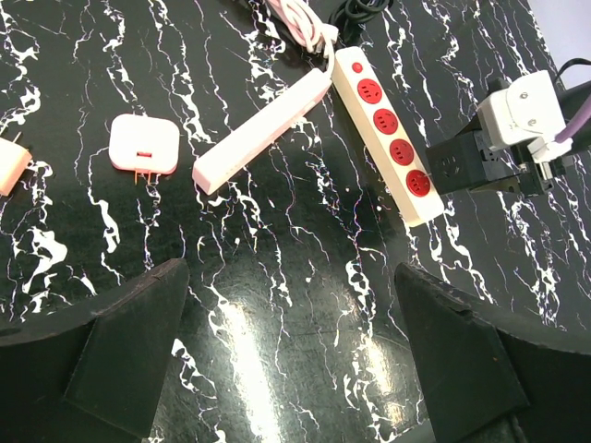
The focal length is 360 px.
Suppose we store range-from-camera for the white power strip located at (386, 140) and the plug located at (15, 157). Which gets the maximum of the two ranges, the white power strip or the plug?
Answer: The white power strip
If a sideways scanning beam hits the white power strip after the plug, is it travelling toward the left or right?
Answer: Right
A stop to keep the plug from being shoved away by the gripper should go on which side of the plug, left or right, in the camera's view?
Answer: Left
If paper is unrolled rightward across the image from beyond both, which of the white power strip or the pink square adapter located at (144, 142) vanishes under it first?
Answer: The pink square adapter
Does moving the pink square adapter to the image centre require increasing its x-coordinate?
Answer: Yes
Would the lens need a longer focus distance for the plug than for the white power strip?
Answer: No
